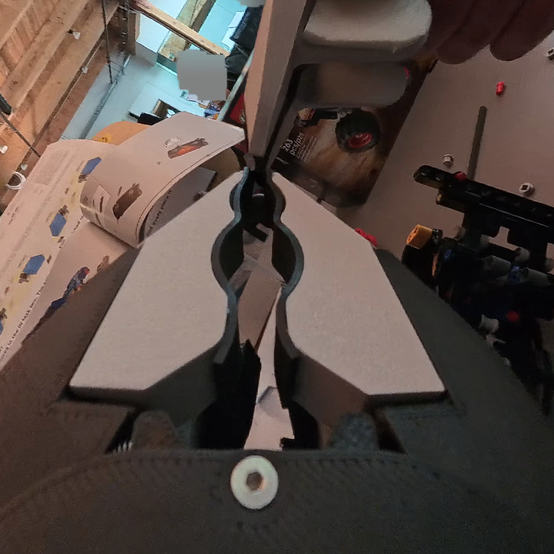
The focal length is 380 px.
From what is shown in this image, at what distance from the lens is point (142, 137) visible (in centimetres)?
38.3

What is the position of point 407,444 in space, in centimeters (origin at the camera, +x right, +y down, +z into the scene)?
(1.9, 2.3, 6.3)

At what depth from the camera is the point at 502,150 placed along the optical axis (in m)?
0.292

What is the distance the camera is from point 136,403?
6.6cm

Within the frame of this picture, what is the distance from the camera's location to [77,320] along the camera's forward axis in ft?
0.252

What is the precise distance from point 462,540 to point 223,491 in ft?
0.093

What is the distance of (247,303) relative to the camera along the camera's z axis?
0.661 m

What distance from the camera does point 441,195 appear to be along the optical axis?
20.6 centimetres

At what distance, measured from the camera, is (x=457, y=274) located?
0.198m

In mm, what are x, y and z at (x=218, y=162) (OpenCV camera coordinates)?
(-62, -125, 383)

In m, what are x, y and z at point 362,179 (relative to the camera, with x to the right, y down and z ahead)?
(0.098, -0.120, 0.438)

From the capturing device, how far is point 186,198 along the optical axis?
37.7 cm

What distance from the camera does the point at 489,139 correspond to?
307mm
